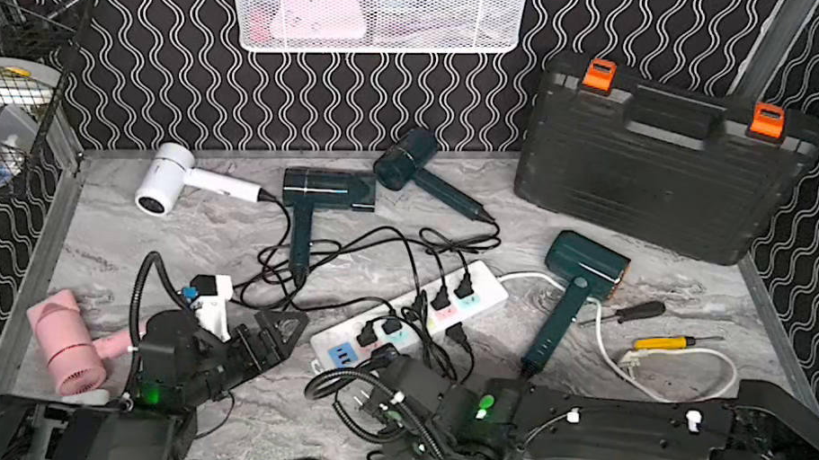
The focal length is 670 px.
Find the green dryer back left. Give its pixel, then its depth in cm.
(306, 189), 110.9 cm
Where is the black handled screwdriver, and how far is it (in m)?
(653, 307), 1.021 m
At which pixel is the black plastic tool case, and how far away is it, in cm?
(705, 177), 94.7 cm
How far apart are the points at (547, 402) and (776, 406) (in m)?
0.17
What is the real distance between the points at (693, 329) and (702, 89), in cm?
42.8
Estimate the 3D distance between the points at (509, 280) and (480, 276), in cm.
5.7
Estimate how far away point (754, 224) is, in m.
0.97
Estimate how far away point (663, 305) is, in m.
1.02
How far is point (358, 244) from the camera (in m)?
1.03
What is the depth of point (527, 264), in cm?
108.4
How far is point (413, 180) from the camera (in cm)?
115.2
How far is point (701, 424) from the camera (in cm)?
49.0
